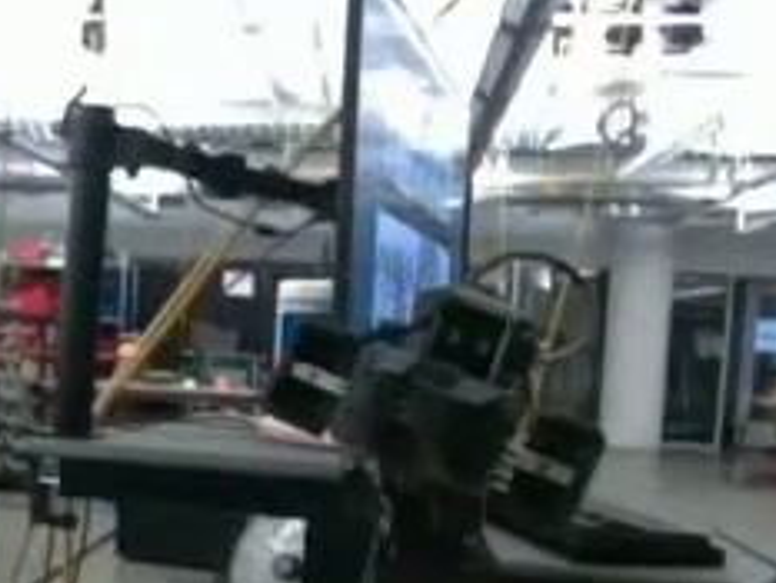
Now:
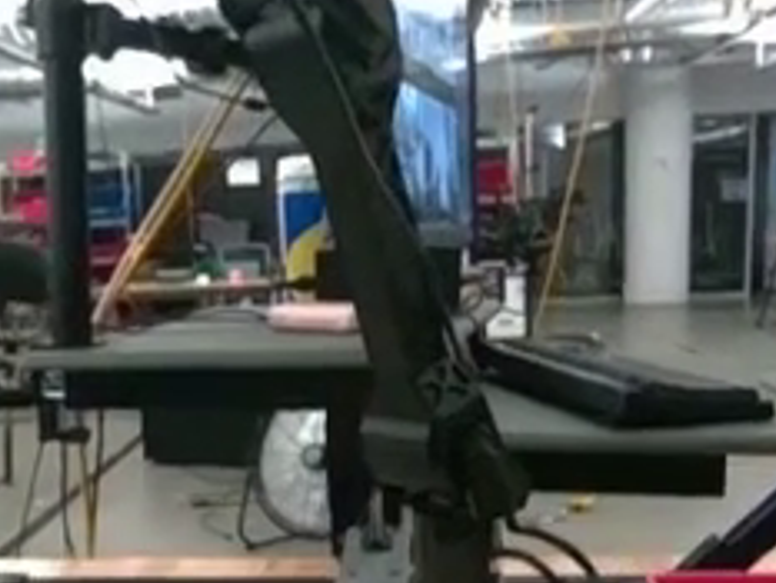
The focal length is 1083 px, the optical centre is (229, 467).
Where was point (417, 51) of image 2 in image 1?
[412, 188]
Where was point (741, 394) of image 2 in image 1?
[693, 540]
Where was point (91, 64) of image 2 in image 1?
[116, 178]
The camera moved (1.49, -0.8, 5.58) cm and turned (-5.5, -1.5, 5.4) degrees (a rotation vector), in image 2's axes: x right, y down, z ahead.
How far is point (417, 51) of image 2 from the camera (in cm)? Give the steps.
In image 1: (412, 188)
Lens distortion: small
With the camera's turn undone = (412, 188) rotated by (5.5, 1.5, -5.4) degrees = (414, 54)
Parallax in x = 414 - 417 = -3 px, too small to triangulate
Estimated depth ≈ 120.4 cm
